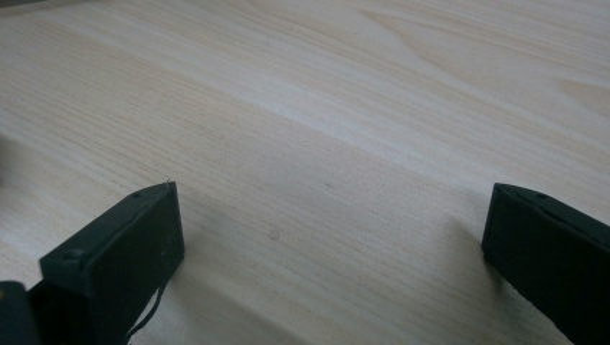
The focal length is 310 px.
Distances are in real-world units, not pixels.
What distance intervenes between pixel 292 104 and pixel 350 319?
3.11 inches

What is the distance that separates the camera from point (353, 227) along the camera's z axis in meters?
0.101

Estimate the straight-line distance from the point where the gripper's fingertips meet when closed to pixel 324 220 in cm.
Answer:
1.4

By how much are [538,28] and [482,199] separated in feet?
0.312

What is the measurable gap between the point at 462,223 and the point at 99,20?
17.7 centimetres

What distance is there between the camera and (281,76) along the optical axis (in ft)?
0.425

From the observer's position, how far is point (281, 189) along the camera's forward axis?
0.107 meters

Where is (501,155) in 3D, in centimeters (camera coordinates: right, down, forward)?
(7.1, -0.6, 11.2)

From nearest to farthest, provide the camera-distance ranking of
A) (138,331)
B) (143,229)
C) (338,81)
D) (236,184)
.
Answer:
1. (143,229)
2. (138,331)
3. (236,184)
4. (338,81)

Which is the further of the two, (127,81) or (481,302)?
(127,81)

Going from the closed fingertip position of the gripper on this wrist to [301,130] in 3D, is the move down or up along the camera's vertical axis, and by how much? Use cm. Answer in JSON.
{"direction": "up", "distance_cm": 2.2}

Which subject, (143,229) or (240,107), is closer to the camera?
(143,229)

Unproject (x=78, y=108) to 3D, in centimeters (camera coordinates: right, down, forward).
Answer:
(-9.0, -2.5, 12.3)

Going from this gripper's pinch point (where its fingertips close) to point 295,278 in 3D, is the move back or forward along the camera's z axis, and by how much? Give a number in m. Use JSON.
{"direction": "back", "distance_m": 0.018}

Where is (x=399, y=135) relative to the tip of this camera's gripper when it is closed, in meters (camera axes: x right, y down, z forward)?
(0.026, -0.020, 0.004)

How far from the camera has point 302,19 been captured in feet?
0.475

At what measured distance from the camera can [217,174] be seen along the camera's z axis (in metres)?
0.110

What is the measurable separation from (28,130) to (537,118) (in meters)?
0.195

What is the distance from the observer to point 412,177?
0.358 ft

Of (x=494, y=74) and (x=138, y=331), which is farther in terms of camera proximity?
(x=494, y=74)

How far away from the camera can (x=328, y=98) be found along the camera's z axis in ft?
0.408

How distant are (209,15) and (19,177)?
0.333 feet

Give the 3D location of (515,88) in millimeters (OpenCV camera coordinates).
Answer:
(86, -34, 126)

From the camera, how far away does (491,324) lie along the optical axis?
0.291 ft

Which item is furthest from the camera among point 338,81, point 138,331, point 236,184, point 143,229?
point 338,81

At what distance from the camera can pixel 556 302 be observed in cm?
6.2
